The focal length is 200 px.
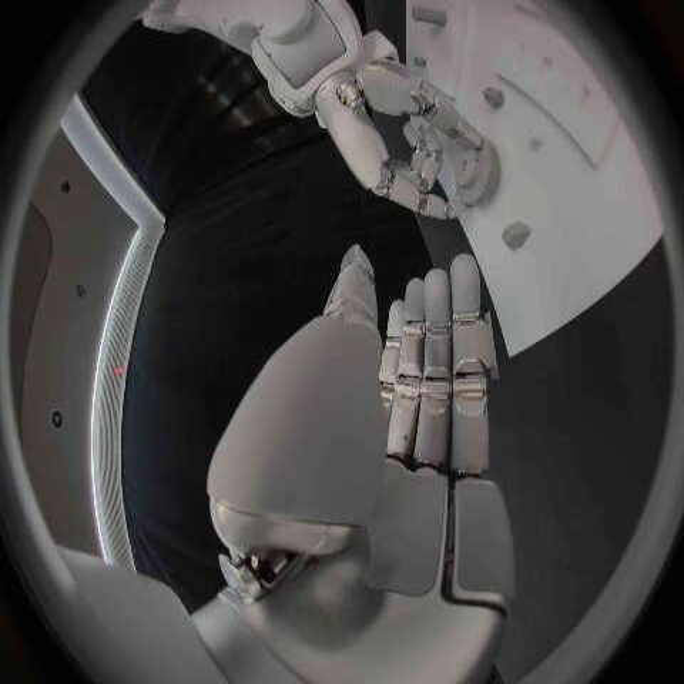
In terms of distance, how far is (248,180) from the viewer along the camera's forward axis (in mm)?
1126

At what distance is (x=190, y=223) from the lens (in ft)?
3.590

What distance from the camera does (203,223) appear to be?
1083 millimetres

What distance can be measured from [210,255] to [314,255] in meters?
0.693

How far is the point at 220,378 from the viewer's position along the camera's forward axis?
867 mm

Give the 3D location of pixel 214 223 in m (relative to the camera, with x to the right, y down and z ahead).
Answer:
(-0.891, -0.660, 1.073)

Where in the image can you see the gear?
(463, 170)

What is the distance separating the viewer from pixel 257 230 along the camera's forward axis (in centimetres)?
103.5

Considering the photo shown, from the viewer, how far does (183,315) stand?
3.101 ft

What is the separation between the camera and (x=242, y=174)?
114.2 cm

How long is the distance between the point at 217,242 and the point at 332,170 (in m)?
0.840

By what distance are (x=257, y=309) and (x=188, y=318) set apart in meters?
0.476

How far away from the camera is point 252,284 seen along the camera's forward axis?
3.164 feet

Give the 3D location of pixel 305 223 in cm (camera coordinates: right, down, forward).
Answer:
(-22.2, -54.8, 102.6)

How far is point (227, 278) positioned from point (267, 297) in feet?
0.968
